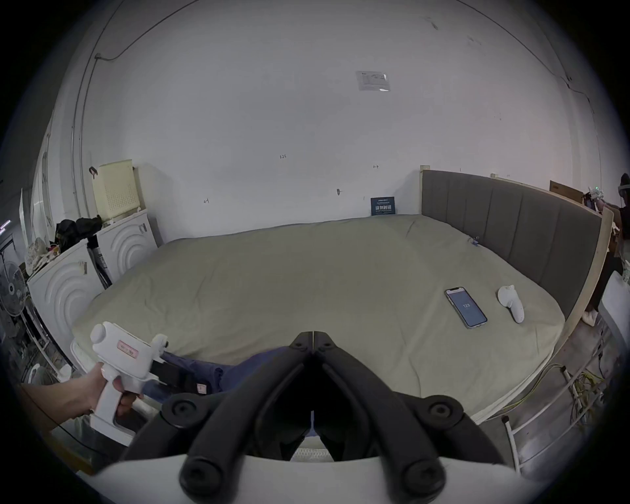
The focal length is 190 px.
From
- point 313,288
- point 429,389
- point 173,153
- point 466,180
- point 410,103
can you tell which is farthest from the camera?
point 173,153

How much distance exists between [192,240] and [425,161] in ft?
5.951

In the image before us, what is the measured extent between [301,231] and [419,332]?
84.9cm

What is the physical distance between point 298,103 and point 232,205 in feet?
2.768

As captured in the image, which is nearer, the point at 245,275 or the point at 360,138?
the point at 245,275

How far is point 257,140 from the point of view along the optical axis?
106.1cm

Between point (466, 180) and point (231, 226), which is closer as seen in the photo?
point (466, 180)

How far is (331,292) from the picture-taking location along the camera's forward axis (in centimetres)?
52.3

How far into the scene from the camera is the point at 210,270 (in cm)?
72.0

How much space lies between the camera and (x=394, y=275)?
0.554 meters

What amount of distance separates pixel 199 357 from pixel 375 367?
0.384 metres

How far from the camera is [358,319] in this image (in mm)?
419

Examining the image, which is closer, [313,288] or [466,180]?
[313,288]

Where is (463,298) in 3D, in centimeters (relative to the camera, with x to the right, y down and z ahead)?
(40.6, 12.5, 39.6)

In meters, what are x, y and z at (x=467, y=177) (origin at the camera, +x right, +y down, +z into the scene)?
(0.701, -0.345, 0.625)

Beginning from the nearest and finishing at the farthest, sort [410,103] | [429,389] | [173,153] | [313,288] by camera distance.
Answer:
[429,389], [313,288], [410,103], [173,153]

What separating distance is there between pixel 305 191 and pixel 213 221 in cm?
74.5

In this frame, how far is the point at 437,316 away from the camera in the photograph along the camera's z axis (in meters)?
0.373

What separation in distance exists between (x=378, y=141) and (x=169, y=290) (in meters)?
1.425

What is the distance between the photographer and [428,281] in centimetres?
49.1

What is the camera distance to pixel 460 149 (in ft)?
3.330

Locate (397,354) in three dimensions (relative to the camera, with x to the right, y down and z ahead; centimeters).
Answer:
(16.3, 20.4, 31.3)

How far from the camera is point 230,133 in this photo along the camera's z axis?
102.6cm
